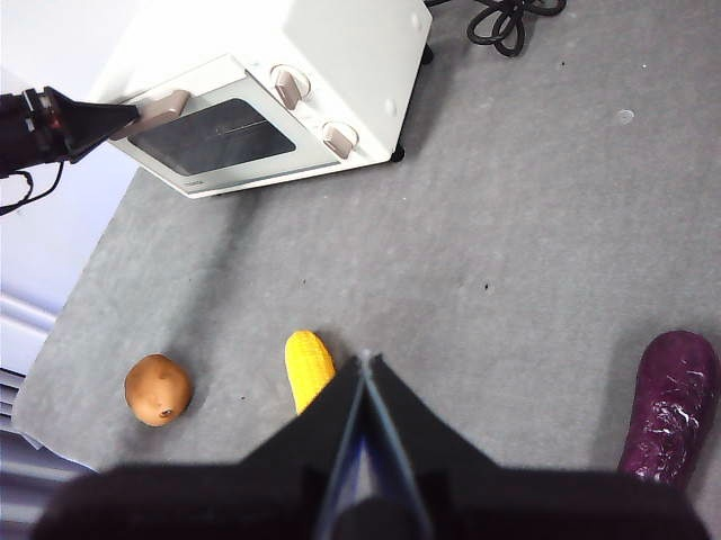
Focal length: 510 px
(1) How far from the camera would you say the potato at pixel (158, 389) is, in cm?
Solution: 53.6
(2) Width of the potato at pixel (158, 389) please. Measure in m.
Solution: 0.078
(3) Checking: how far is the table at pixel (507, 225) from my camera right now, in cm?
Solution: 44.2
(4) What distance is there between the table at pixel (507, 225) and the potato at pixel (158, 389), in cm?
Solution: 39.1
